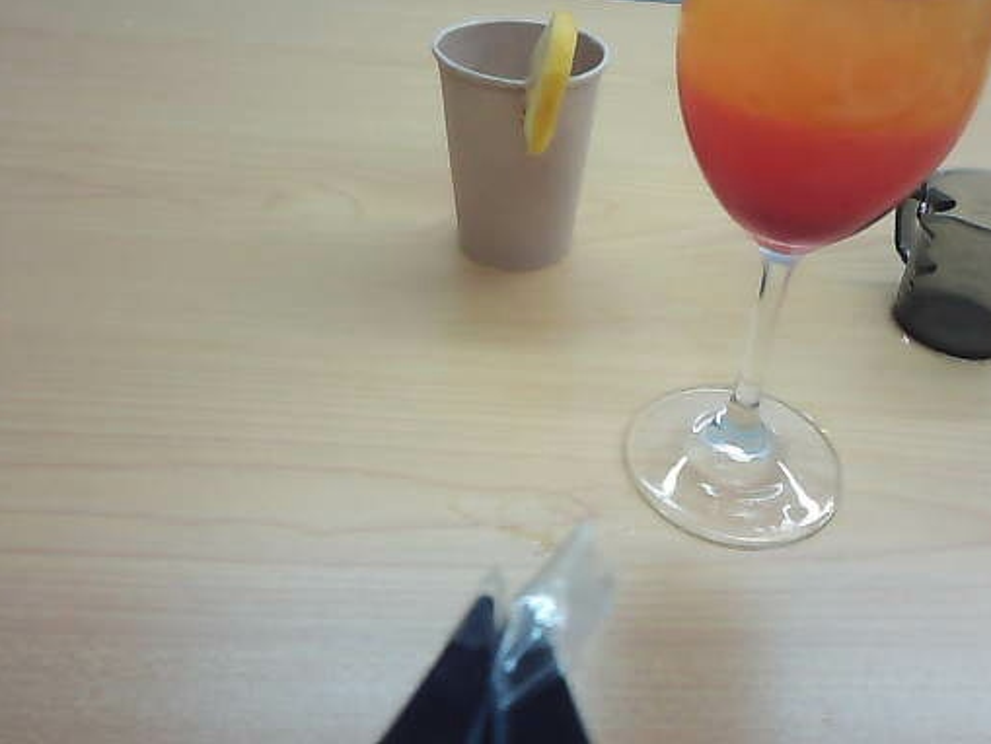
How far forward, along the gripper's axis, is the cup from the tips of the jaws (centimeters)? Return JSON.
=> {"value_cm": 26.7}
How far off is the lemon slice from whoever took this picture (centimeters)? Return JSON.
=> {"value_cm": 30.9}
